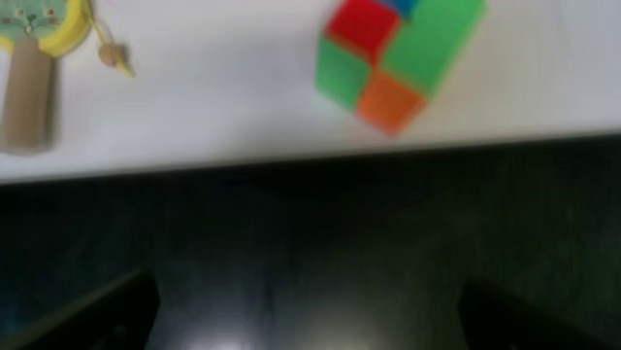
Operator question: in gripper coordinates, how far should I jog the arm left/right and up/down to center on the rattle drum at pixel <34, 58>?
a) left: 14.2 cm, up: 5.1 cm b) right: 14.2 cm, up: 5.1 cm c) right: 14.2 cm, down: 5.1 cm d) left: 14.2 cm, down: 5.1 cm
a)
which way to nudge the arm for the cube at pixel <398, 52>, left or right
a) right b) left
a)
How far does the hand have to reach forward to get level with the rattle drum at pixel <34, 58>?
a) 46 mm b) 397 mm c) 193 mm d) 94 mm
d)
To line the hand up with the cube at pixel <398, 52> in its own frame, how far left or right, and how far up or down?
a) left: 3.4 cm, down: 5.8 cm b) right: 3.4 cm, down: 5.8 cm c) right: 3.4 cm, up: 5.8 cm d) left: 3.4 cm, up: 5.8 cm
c)
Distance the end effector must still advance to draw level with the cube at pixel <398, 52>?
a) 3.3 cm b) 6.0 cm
b)
